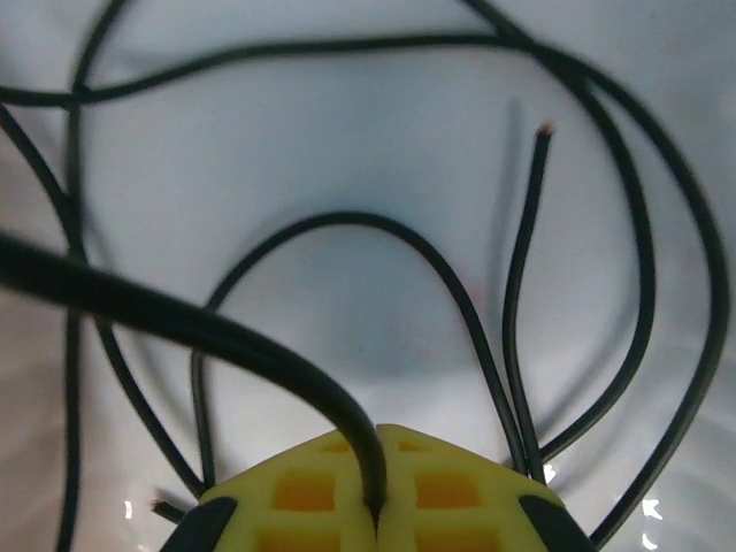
Identify the one closer to the camera: point column 55, row 283 or point column 140, row 168. Answer in a sentence.
Between point column 55, row 283 and point column 140, row 168, the one more in the foreground is point column 55, row 283.
Can you tell how far point column 390, row 146 is from the camera? Give it in inches. Answer in a sentence.
Point column 390, row 146 lies at roughly 3.9 inches from the camera.
I need to know if point column 91, row 152 is closer than 5 inches to the camera.
Yep.
At what distance from the camera does point column 280, row 43 appear? Give it in inches. Answer in a sentence.
In this image, the depth of point column 280, row 43 is roughly 3.7 inches.
